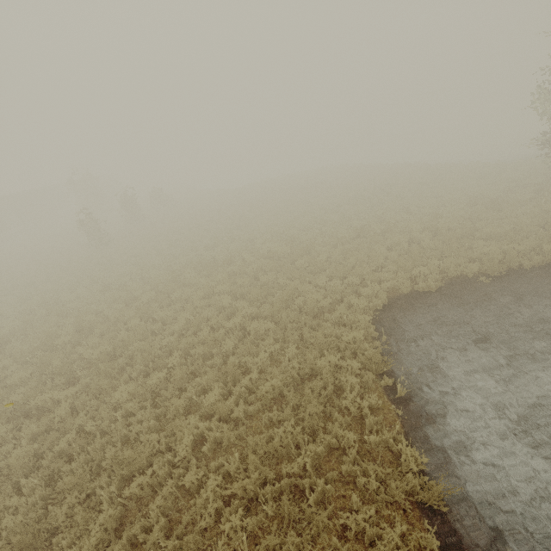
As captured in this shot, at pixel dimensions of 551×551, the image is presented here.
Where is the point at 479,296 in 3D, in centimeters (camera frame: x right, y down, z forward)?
(680, 70, 916)

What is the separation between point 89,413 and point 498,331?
11356mm

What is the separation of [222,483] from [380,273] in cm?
859

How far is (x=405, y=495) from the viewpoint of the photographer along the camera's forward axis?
4.72 m

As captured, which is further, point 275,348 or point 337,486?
point 275,348

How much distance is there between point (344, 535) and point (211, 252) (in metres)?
14.6

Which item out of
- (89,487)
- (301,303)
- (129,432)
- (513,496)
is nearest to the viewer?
(513,496)

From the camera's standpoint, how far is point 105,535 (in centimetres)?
478

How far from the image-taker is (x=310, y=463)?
5.30 meters

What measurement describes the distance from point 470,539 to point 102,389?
28.6ft

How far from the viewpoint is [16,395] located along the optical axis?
810cm

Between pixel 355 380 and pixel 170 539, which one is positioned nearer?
pixel 170 539

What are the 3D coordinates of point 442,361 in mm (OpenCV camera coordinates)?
(4381, 2241, 7207)

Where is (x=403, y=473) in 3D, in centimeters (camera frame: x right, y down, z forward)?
(234, 361, 504)

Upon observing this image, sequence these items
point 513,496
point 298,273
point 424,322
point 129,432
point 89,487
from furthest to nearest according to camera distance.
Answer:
1. point 298,273
2. point 424,322
3. point 129,432
4. point 89,487
5. point 513,496

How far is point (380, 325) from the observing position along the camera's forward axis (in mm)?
8789

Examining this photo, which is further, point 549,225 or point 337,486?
point 549,225

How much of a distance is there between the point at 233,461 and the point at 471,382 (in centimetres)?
571

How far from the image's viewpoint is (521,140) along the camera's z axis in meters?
34.9

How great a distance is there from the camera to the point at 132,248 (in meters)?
20.5

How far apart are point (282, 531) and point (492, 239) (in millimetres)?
13254

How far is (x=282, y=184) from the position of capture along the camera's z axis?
3453 cm
